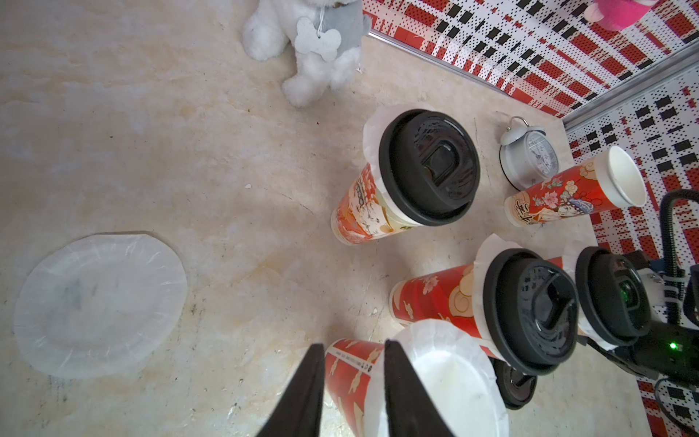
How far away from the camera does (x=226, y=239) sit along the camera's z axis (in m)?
0.280

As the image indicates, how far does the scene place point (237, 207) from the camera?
294 mm

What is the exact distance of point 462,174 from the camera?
186 millimetres

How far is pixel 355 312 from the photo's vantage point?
0.316 m

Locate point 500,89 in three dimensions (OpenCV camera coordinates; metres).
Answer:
(0.383, -0.308, 0.640)

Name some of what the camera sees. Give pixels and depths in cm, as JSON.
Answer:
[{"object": "white clock", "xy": [529, 154], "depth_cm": 48.6}, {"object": "worktop", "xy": [189, 151], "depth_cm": 28.9}]

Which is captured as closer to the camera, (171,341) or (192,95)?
(171,341)

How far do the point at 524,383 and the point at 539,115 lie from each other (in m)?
0.615

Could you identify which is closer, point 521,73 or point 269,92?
point 269,92

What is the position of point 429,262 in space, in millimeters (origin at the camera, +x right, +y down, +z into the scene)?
(119, 68, 383)

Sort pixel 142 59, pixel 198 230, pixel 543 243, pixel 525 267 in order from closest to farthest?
pixel 525 267
pixel 198 230
pixel 142 59
pixel 543 243

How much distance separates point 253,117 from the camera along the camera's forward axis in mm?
332

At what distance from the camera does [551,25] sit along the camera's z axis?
513mm

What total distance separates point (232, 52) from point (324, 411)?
44.5cm

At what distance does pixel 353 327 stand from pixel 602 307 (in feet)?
0.825

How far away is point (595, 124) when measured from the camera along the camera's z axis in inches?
27.39

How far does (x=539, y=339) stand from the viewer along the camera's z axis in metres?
0.174

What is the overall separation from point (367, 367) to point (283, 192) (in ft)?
0.717
